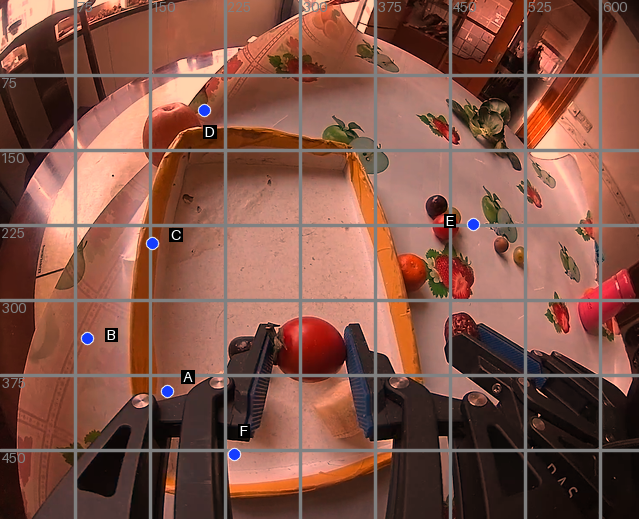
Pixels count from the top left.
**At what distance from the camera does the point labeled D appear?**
286 mm.

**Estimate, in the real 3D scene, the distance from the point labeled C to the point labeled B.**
100 mm.

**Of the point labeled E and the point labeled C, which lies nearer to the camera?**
The point labeled C.

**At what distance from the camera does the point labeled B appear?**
146 mm.

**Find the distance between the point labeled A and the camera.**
151 mm.

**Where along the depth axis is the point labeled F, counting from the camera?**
142 mm.

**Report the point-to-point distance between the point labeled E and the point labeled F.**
379 mm.

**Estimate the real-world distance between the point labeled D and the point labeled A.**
325 mm.

